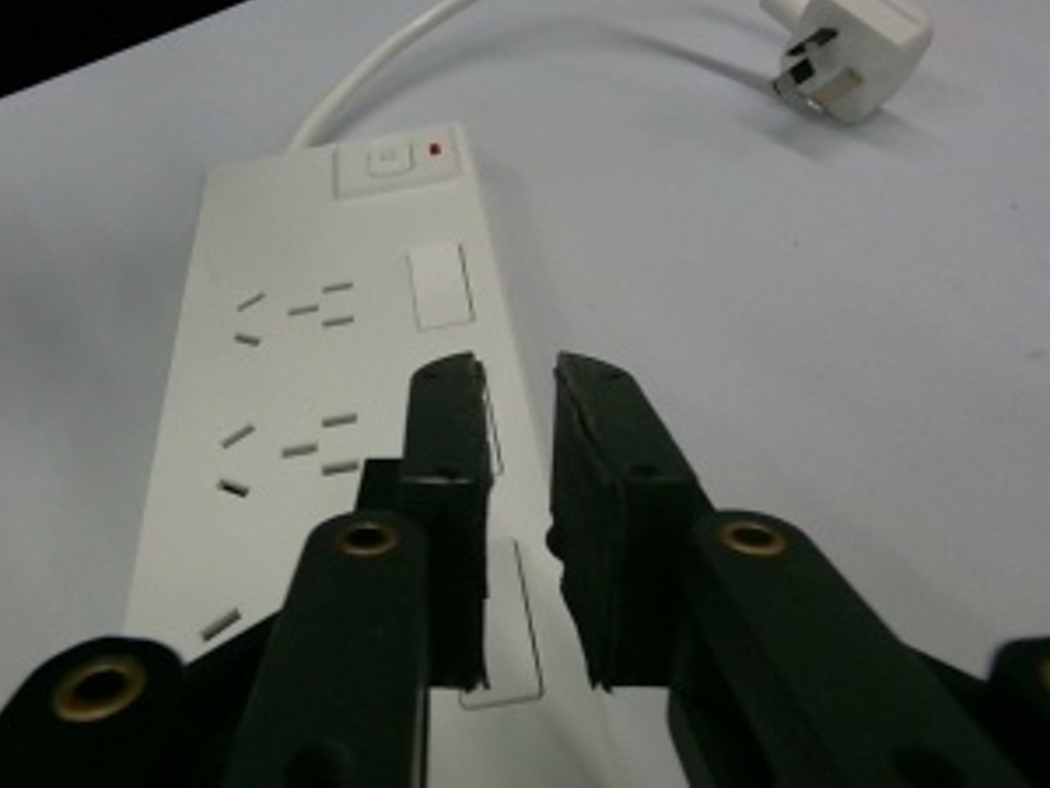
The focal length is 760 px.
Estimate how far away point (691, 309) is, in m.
0.207
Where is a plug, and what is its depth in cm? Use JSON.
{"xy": [862, 29], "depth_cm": 22.7}
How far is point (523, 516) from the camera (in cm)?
14.6
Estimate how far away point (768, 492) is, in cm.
16.8
